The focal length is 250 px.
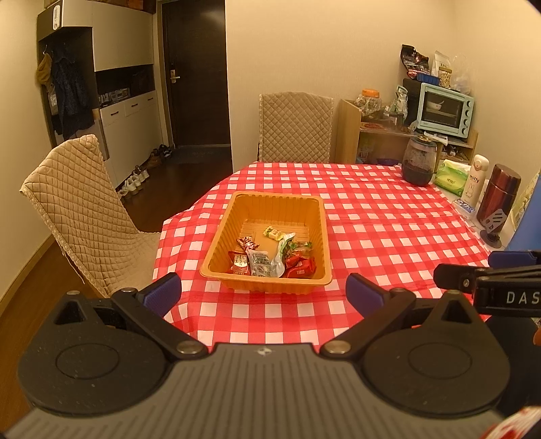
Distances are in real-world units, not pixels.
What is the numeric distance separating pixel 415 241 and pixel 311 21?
4.773ft

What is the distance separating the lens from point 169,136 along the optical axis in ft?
10.511

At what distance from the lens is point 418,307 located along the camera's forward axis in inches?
3.14

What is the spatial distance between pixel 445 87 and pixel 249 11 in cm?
130.8

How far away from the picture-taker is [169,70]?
9.137 feet

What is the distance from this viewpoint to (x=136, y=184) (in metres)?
2.316

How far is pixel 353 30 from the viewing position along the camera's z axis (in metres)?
1.233

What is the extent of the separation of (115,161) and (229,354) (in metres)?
2.591

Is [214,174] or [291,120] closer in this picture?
[291,120]

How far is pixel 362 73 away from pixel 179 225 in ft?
4.911

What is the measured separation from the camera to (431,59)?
4.058ft

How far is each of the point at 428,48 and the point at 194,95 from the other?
2.754m

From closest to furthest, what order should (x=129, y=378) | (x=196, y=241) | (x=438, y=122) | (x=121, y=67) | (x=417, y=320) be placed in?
1. (x=129, y=378)
2. (x=417, y=320)
3. (x=196, y=241)
4. (x=438, y=122)
5. (x=121, y=67)

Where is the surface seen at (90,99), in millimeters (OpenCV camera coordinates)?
(-1548, -1018, 1691)

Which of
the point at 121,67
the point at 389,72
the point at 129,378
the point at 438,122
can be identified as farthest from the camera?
the point at 121,67

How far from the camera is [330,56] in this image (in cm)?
134.3

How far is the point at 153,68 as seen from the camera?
2638 mm

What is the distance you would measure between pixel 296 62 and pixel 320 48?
185mm

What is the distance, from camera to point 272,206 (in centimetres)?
60.2

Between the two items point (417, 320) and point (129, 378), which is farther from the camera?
point (417, 320)

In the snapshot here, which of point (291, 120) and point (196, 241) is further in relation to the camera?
point (291, 120)

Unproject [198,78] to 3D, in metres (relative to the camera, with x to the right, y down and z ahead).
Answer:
(-0.834, -1.734, 2.842)

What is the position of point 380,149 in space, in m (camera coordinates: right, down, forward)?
(0.840, -0.456, 1.629)
